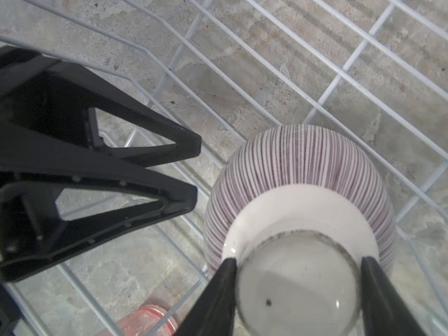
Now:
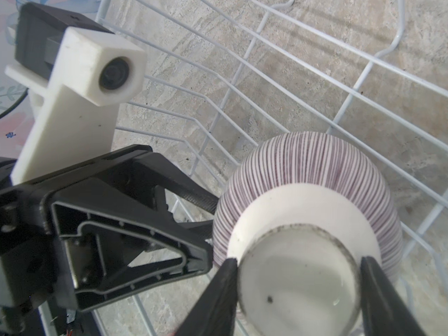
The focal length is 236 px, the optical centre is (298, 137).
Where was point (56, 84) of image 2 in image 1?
out of view
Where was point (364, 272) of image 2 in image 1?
on the gripper
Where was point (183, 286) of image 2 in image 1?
[159, 257]
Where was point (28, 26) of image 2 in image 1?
out of view
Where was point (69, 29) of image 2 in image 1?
out of view
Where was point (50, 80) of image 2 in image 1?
out of view
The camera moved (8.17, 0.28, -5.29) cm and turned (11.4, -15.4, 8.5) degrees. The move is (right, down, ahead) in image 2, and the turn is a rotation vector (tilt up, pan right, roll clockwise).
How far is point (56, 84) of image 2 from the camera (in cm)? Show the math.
In image 1: out of view, so can't triangulate
Estimated depth ≈ 11.4 cm
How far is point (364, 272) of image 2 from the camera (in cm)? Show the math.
In image 1: it moves with the camera, so can't triangulate
Estimated depth ≈ 8.2 cm
